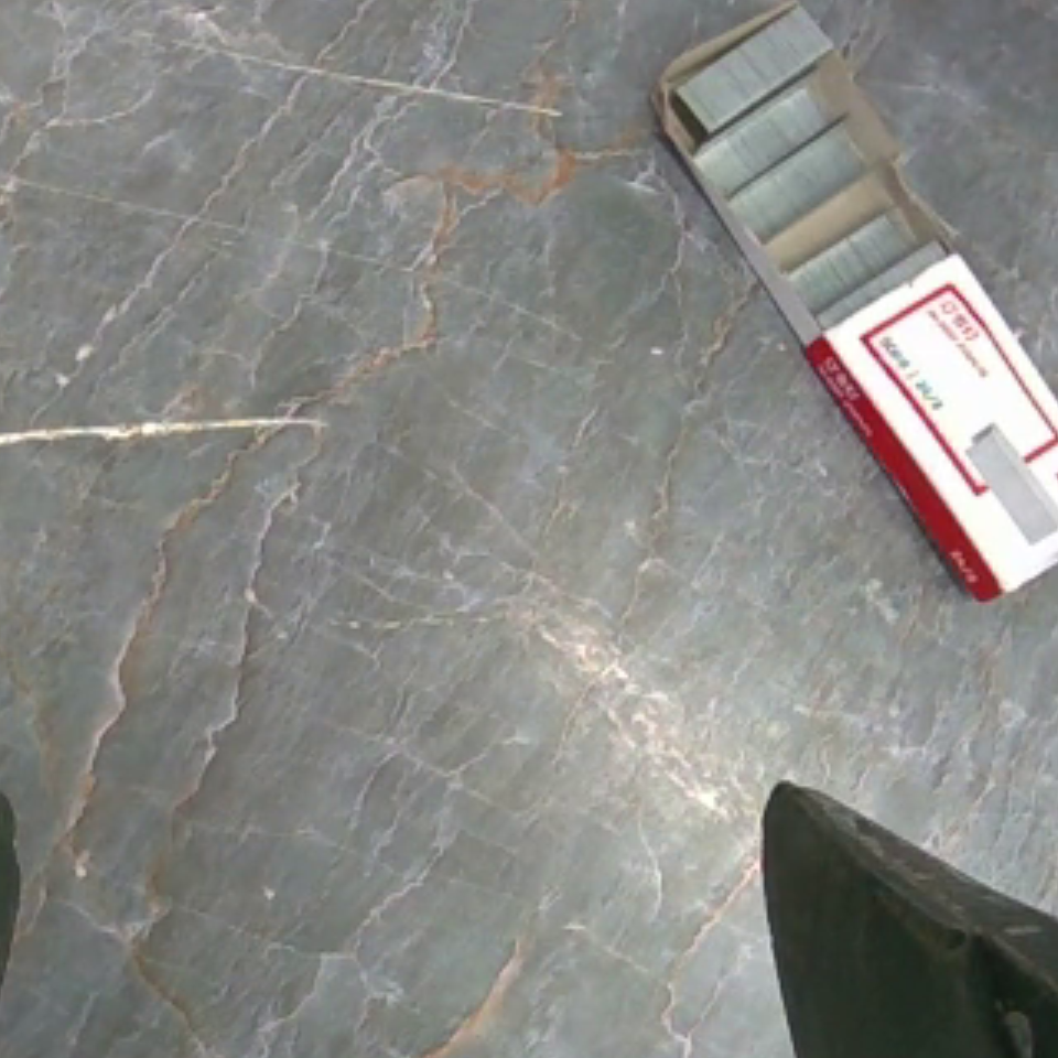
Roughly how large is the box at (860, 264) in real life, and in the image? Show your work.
Physical span ≈ 13.6 cm
Opposite edges: (717, 38), (1049, 563)
Apparent span = √((1049 - 717)² + (563 - 38)²) = 621 px
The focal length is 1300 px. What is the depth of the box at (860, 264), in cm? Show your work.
Distance from the camera = focal length × physical span / apparent span = 1300 × 13.6 / 621 = 28.5 cm
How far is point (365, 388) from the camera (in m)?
0.273
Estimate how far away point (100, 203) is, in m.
0.268
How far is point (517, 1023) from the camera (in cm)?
26.5
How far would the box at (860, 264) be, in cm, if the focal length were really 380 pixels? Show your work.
Distance from the camera = focal length × physical span / apparent span = 380 × 13.6 / 621 = 8.3 cm
